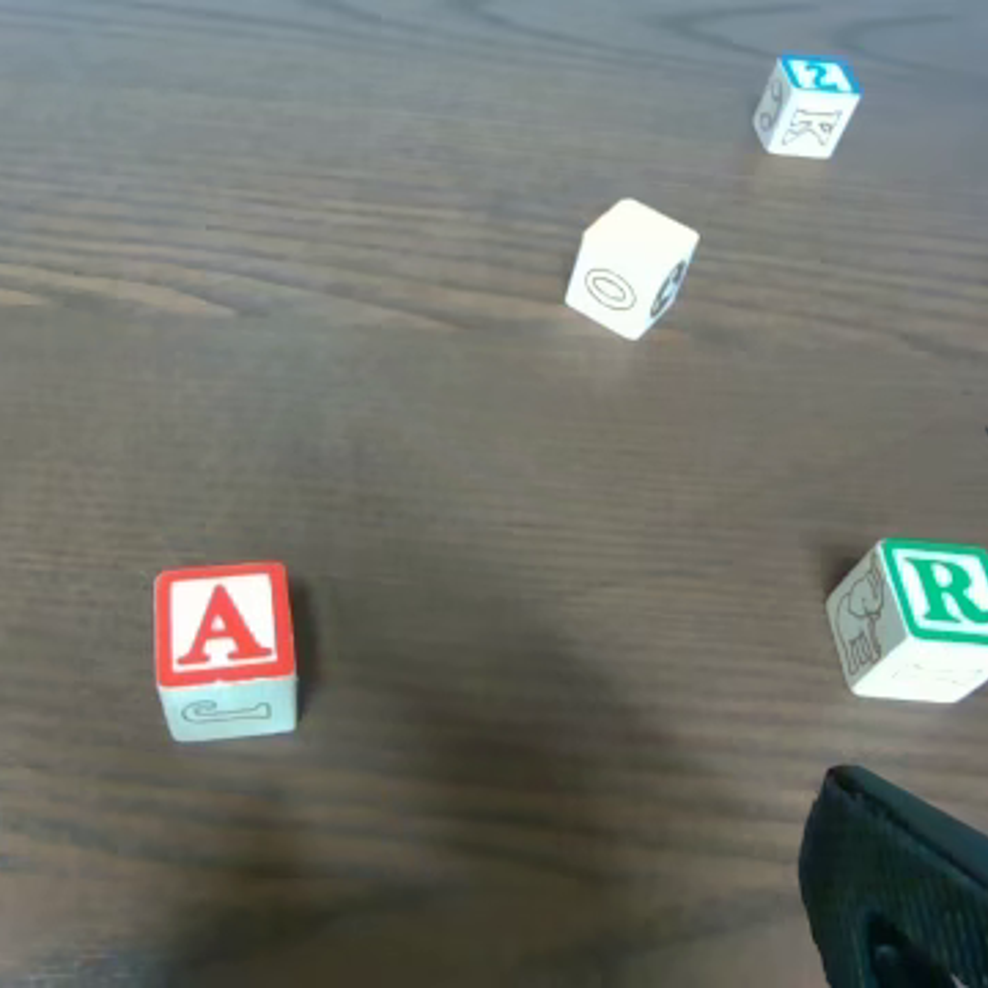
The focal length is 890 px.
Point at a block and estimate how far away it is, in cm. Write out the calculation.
Position in the image: (920, 616)
Edge pixels: (896, 539), (949, 700)
Span in the image = sqrt((949 - 896)^2 + (700 - 539)^2) = 169 px
Actual span: about 4.4 cm
Distance from the camera = focal length * actual span / span in the image = 890 * 4.4 / 169 = 23.2 cm
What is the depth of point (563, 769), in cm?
21.5
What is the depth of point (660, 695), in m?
0.229
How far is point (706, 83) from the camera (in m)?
0.426
